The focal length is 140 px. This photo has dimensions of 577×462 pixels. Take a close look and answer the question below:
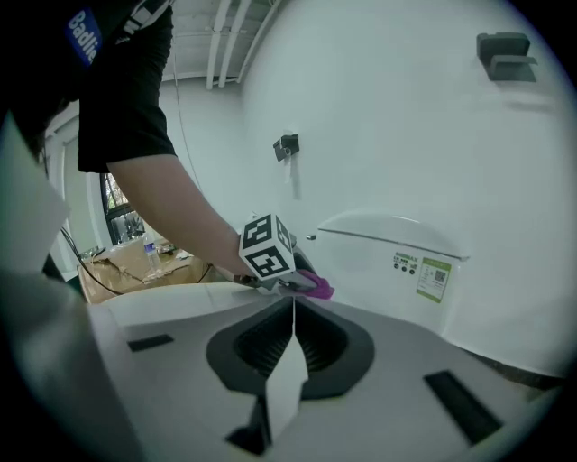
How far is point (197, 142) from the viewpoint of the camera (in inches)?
53.18

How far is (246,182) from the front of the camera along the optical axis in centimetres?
171.7

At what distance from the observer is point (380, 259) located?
0.837ft

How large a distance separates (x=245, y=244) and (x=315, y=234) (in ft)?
0.901

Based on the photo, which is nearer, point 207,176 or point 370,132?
point 370,132

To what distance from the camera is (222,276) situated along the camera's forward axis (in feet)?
4.194

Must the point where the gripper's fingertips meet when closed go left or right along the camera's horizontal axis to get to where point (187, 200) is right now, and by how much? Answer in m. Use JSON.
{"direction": "left", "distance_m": 0.138}

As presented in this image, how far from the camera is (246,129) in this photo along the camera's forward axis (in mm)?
1499

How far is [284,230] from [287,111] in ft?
3.369

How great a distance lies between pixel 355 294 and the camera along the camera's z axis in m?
0.310

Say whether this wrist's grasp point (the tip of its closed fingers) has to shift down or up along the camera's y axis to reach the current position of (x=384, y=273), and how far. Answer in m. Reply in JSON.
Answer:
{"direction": "down", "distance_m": 0.037}

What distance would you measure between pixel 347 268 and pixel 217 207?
173.3cm

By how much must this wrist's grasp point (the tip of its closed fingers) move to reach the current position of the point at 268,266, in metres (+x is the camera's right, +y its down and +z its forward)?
(-0.029, 0.002, 0.096)

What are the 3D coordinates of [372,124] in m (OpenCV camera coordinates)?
(0.317, -0.416, 0.404)

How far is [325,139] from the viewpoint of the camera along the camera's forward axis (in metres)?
0.621

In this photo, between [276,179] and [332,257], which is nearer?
[332,257]

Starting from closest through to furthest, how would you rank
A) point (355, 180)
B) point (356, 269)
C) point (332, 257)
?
point (356, 269) → point (332, 257) → point (355, 180)

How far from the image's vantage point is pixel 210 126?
1378mm

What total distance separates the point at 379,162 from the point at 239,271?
0.593 metres

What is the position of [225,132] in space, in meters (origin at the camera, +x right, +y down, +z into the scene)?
(-0.889, -1.329, 1.480)

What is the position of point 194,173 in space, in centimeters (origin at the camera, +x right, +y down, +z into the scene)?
(-122.3, -71.8, 140.9)

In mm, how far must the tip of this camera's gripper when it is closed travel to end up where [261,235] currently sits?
105

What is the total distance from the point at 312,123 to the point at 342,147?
0.883ft

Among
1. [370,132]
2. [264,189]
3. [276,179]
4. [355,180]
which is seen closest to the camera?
[370,132]

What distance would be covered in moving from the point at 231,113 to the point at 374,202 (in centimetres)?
216.1

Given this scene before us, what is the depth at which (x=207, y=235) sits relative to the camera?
0.600 ft

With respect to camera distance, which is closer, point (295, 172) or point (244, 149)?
point (295, 172)
